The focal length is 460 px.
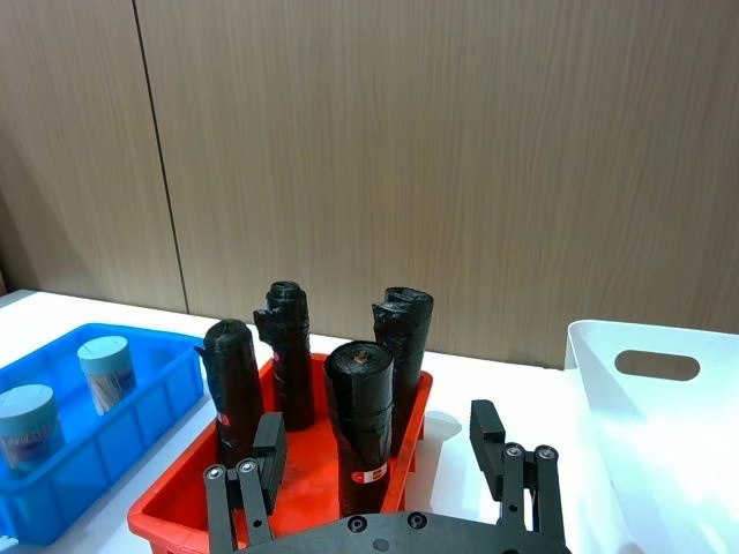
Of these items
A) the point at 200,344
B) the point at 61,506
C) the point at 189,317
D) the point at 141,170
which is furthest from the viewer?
the point at 189,317

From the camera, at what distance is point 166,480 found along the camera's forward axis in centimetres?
33.8

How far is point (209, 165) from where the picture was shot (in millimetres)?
658

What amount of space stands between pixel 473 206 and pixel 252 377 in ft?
1.13

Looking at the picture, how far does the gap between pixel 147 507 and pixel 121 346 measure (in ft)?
0.75

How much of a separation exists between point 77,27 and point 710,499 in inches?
37.19

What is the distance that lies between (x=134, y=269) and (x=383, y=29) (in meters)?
0.56

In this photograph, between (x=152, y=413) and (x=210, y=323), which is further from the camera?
(x=210, y=323)

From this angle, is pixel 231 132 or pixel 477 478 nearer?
pixel 477 478

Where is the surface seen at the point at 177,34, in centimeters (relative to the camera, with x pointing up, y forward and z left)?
(32.5, 60.2, 25.4)

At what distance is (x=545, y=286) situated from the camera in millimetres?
573

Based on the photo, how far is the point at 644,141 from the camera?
48.4 centimetres

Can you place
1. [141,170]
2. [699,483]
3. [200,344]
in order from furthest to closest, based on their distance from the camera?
[141,170] → [200,344] → [699,483]

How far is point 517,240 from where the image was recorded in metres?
0.56

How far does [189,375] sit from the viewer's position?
1.721ft

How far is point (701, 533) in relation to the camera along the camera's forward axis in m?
0.38

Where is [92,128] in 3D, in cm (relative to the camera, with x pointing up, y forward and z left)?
(23.0, 69.6, 42.4)

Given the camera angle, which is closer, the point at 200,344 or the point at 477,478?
the point at 477,478

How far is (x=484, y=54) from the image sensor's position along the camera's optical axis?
0.50 meters

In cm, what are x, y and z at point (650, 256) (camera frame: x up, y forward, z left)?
(2.4, 52.3, -32.8)

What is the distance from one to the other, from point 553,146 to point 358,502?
423 millimetres

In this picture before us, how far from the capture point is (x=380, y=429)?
0.32 metres

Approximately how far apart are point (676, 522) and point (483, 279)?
314 millimetres
